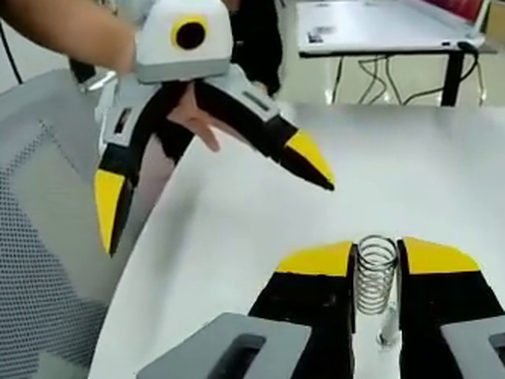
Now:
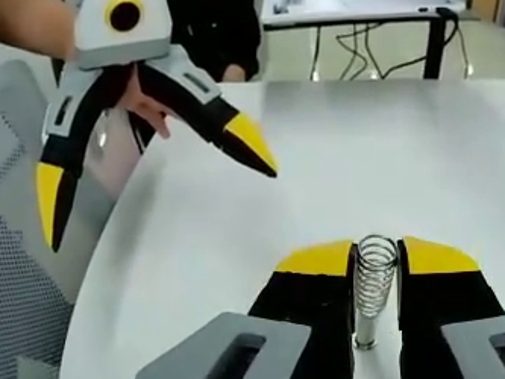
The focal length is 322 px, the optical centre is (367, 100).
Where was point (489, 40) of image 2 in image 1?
[503, 66]
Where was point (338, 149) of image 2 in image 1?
[365, 168]
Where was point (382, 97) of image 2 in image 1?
[402, 121]
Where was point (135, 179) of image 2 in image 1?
[173, 187]
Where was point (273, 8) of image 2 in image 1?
[308, 36]
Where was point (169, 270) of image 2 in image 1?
[209, 271]
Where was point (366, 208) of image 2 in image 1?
[390, 222]
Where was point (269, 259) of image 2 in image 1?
hidden
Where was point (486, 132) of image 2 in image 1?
[498, 157]
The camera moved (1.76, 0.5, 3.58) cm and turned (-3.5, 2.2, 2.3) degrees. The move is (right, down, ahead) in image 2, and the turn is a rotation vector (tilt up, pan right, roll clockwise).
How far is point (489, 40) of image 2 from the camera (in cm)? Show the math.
Same point in image 1: (503, 66)
Lens distortion: too large to triangulate
Estimated depth ≈ 396.6 cm
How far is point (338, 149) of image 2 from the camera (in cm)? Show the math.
Same point in image 1: (365, 168)
Lens distortion: small
Corrected for the turn = (365, 168) rotated by (3.5, -2.2, -2.3) degrees = (355, 148)
Shift in x = 355 − 338 = 17 px
Pixels from centre = 355 − 367 = -12 px
Depth = (focal length × move right − pixels from centre × move ahead) / shift = (322 × 1.76 − (-12) × 3.58) / 17 = (566.72 − (-42.96)) / 17 = 609.68 / 17 = 35.9 cm
